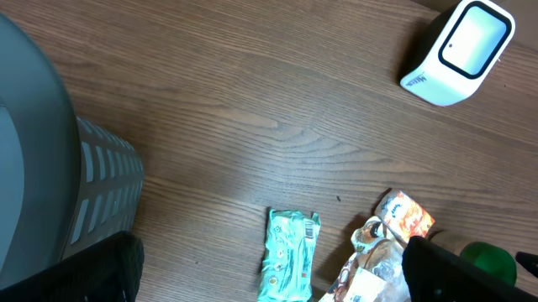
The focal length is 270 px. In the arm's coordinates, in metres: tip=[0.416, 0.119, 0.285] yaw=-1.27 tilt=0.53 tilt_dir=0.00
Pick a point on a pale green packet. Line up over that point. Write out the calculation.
Pale green packet: at (292, 229)
Where the gripper would land: (234, 186)
Gap right in the picture ≈ 0.077 m
Gap up in the picture ≈ -0.056 m
Picture right, in the arm's axes = (cos(yaw), sin(yaw)) = (cos(-1.27), sin(-1.27)) = (0.296, -0.955)
Picture up, in the arm's axes = (-sin(yaw), cos(yaw)) = (0.955, 0.296)
Move = gap right × picture right + gap up × picture up = 0.077 × (0.296, -0.955) + (-0.056) × (0.955, 0.296) = (-0.031, -0.090) m
Target = tip + move = (0.416, 0.119) + (-0.031, -0.090) = (0.385, 0.029) m
Length of the move = √((-0.031)² + (-0.090)²) = 0.095 m
Lined up to begin with (within 0.02 m)? 0.095 ≥ 0.02, so no
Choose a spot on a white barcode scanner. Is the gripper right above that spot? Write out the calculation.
White barcode scanner: at (469, 33)
Where the gripper would land: (234, 186)
Gap right in the picture ≈ 0.303 m
Gap up in the picture ≈ 0.207 m
Picture right, in the arm's axes = (cos(yaw), sin(yaw)) = (cos(-1.27), sin(-1.27)) = (0.296, -0.955)
Picture up, in the arm's axes = (-sin(yaw), cos(yaw)) = (0.955, 0.296)
Move = gap right × picture right + gap up × picture up = 0.303 × (0.296, -0.955) + 0.207 × (0.955, 0.296) = (0.287, -0.228) m
Target = tip + move = (0.416, 0.119) + (0.287, -0.228) = (0.703, -0.109) m
Length of the move = √(0.287² + (-0.228)²) = 0.367 m
Lined up (within 0.02 m)? 0.367 ≥ 0.02, so no
